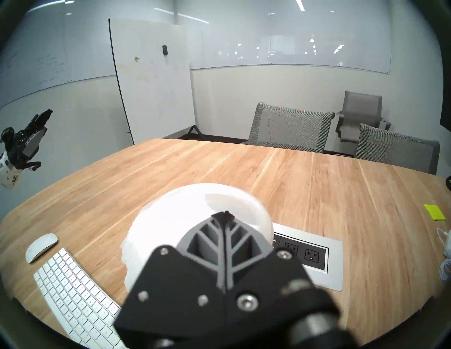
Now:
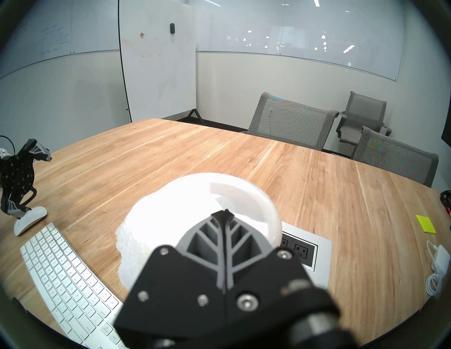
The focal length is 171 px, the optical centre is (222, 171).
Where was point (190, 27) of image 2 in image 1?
[182, 47]
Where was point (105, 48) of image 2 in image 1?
[102, 75]
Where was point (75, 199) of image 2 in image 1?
[85, 223]
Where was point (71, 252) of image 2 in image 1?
[84, 275]
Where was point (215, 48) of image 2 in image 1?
[208, 64]
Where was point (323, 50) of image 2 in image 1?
[313, 53]
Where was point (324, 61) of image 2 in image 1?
[315, 64]
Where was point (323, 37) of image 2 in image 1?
[312, 40]
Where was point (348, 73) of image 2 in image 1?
[340, 73]
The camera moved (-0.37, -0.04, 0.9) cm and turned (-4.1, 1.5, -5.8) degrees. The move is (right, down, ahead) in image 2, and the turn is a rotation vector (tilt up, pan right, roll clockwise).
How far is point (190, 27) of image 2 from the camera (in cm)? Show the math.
In image 1: (182, 47)
Lens distortion: too large to triangulate
Estimated depth ≈ 209.0 cm
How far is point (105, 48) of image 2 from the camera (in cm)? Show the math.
In image 1: (102, 75)
Lens distortion: too large to triangulate
Estimated depth ≈ 154.6 cm
